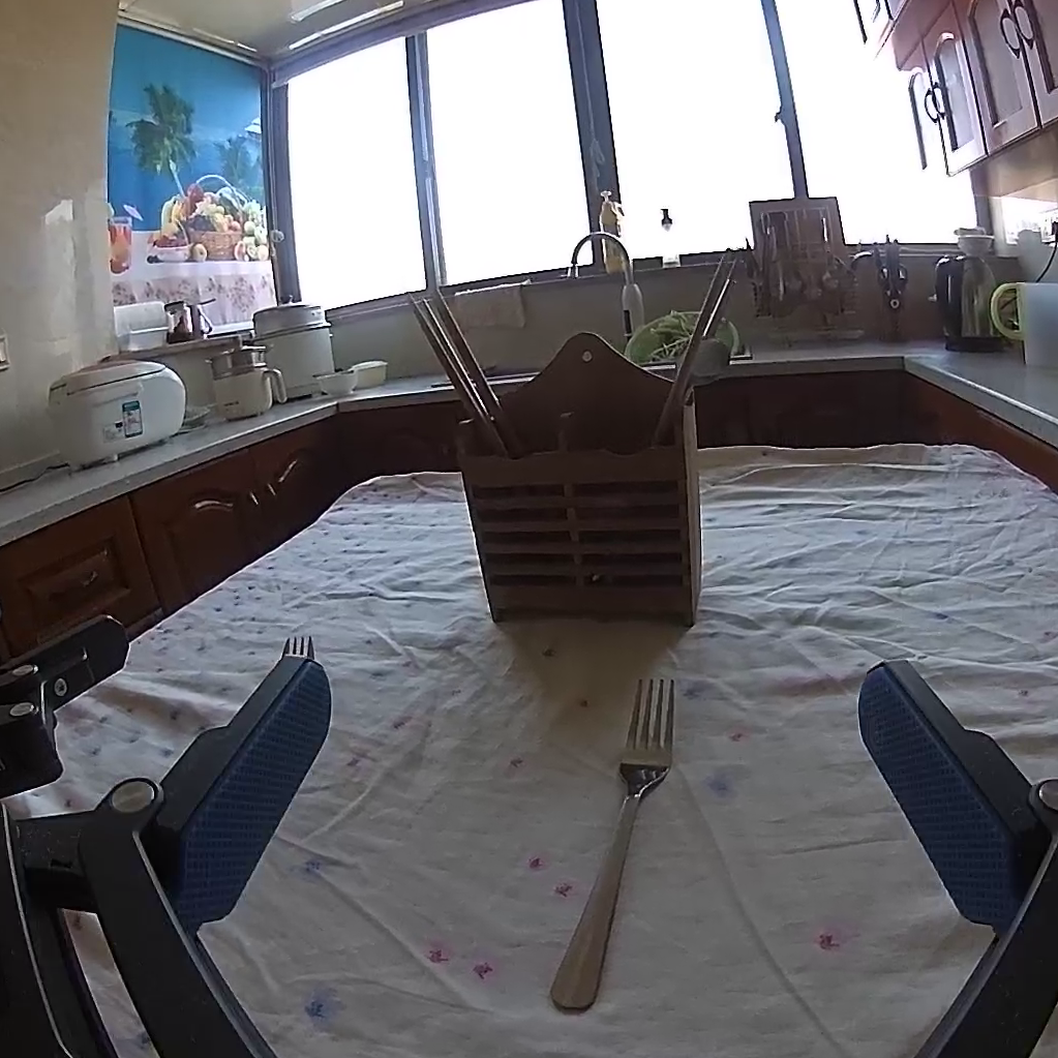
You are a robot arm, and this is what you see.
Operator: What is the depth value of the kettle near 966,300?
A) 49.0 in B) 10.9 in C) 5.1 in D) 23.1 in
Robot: A
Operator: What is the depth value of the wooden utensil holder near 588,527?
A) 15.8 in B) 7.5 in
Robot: A
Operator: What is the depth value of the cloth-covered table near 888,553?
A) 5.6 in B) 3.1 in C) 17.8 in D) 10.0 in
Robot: C
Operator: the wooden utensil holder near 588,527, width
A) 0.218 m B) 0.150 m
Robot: B
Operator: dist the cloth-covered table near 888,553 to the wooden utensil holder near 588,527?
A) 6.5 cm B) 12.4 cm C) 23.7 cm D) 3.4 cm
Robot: C
